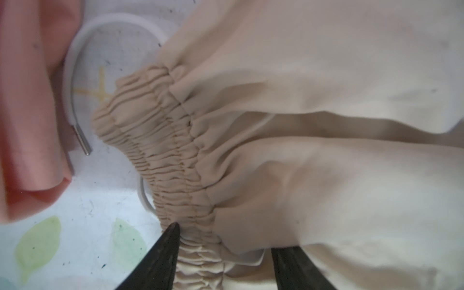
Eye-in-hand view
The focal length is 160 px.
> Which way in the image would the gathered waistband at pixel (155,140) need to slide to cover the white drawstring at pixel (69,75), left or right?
Left.
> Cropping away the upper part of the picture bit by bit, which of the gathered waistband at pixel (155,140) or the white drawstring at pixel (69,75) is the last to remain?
The gathered waistband.
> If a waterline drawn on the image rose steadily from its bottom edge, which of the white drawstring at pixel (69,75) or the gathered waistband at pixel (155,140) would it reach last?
The white drawstring.
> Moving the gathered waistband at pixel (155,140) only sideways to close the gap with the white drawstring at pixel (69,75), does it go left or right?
Left.
